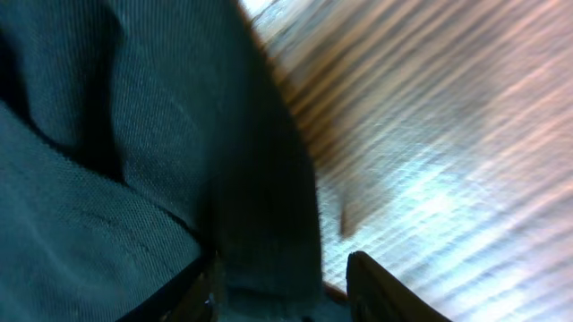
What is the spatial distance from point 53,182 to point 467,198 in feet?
0.46

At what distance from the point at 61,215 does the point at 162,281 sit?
0.04m

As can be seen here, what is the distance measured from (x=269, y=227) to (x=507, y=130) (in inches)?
3.19

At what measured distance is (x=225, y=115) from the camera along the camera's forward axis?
0.288ft

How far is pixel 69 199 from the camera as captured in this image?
0.321 feet

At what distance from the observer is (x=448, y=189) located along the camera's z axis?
96 mm

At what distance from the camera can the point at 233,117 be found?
0.09 metres

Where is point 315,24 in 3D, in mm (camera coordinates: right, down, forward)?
(9, -38, 81)

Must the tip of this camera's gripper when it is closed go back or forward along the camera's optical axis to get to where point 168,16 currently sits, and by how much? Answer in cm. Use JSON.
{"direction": "back", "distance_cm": 1.7}

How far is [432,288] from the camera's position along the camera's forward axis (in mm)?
113

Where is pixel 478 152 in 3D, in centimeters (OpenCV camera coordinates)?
(6.2, -0.2, 9.1)

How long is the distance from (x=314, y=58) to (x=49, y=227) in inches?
4.28

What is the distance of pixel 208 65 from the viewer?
0.271 feet

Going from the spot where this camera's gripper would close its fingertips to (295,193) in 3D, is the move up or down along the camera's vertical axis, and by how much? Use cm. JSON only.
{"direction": "up", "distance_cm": 2.4}

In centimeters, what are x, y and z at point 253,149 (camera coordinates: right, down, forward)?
(-0.9, -0.3, 9.1)

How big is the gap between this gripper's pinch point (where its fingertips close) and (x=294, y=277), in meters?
0.01

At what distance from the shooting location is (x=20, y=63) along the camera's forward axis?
0.09 metres

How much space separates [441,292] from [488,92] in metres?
0.08

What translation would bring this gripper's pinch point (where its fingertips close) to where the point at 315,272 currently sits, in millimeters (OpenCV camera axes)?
(12, 7, 12)

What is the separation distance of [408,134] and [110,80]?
0.09 metres

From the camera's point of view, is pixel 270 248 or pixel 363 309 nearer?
pixel 363 309

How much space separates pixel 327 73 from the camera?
0.09 meters

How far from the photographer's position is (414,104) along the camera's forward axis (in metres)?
0.09
